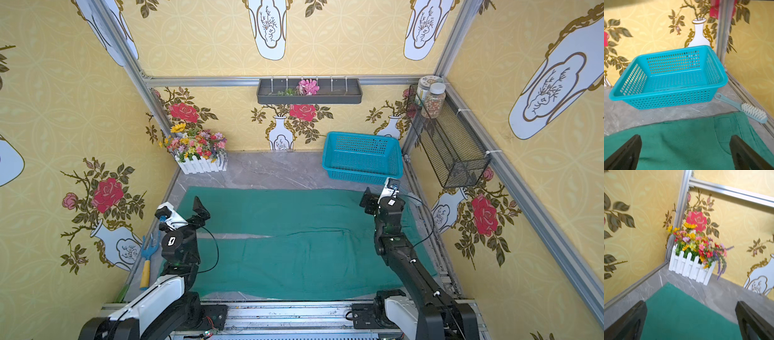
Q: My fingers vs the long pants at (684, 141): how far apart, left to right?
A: Right 5mm
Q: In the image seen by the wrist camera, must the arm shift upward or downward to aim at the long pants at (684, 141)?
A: Down
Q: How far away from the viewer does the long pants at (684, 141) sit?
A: 259mm
